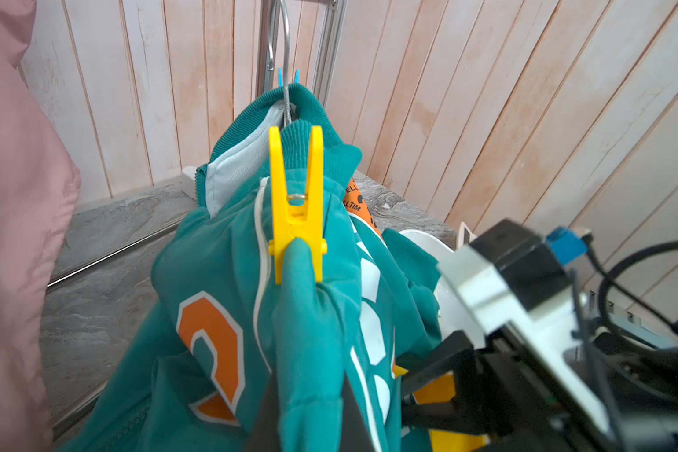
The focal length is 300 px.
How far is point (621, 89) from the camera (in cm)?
48.5
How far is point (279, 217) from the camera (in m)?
0.097
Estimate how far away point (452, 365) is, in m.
0.193
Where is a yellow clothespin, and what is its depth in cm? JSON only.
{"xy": [298, 222], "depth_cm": 9.8}
